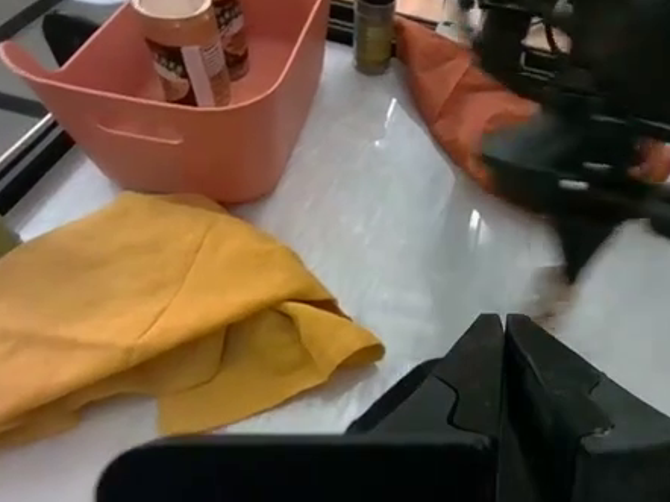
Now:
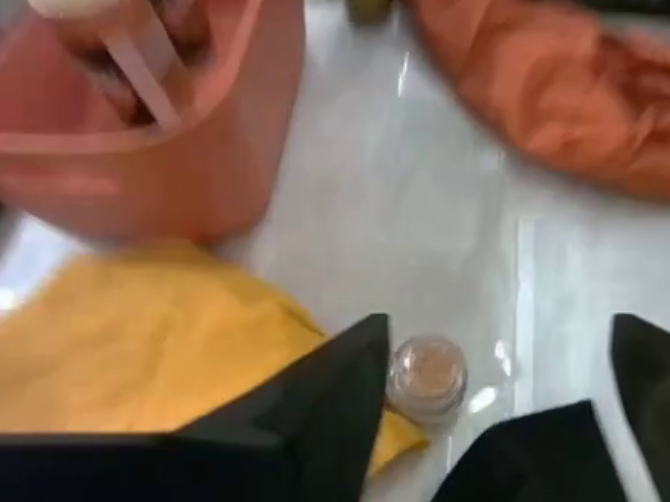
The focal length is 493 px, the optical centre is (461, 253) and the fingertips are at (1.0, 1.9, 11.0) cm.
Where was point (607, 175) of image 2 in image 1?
[532, 202]
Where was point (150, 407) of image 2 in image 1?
[179, 299]
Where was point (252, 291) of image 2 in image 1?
[263, 235]
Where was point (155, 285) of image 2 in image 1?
[193, 218]
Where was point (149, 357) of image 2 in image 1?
[183, 265]
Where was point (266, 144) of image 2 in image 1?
[286, 137]
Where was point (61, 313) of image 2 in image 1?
[117, 226]
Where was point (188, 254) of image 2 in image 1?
[214, 207]
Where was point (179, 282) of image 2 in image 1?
[212, 218]
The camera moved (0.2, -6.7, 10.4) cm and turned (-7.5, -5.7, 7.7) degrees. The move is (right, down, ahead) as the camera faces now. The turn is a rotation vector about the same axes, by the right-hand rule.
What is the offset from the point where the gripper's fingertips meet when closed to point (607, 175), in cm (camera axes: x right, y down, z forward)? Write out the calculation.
Match in image 1: (532, 202)
Lens distortion: small
Corrected for the turn = (532, 202) rotated by (7.5, 5.7, -7.7) degrees = (573, 121)
Shift in y = 121 - 175 = -54 px
Pixels from centre = 121 - 253 = -132 px
Depth = (focal length * move down - pixels from centre * move ahead) / shift = (493 * (-6.7) - (-132) * 10.4) / (-54) = (-3303.1 - (-1372.8)) / (-54) = -1930.3 / (-54) = 35.7 cm
Right of the camera = (x - centre x) * depth / focal length = (607 - 461) * 35.7 / 493 = 10.6 cm
Down from the camera = (y - centre y) * depth / focal length = (175 - 253) * 35.7 / 493 = -5.6 cm
From the fingertips = (right, down, depth) - fingertips = (10.6, -5.6, 35.7) - (1.0, 1.9, 11.0) = (9.6, -7.5, 24.7) cm
Between the fingers? no
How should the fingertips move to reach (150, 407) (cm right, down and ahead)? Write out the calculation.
Match in image 1: (179, 299)
Lens distortion: small
Corrected for the turn = (179, 299) rotated by (7.5, 5.7, -7.7) degrees = (246, 266)
Shift in y = 266 - 407 = -141 px
Pixels from centre = 266 - 253 = 13 px
Depth = (focal length * move down - pixels from centre * move ahead) / shift = (493 * (-6.7) - 13 * 10.4) / (-141) = (-3303.1 - 135.2) / (-141) = -3438.3 / (-141) = 24.4 cm
Right of the camera ~ -15.6 cm
Down from the camera ~ 7.7 cm
From the fingertips = (right, down, depth) - fingertips = (-15.6, 7.7, 24.4) - (1.0, 1.9, 11.0) = (-16.6, 5.8, 13.4) cm
Between the fingers? no
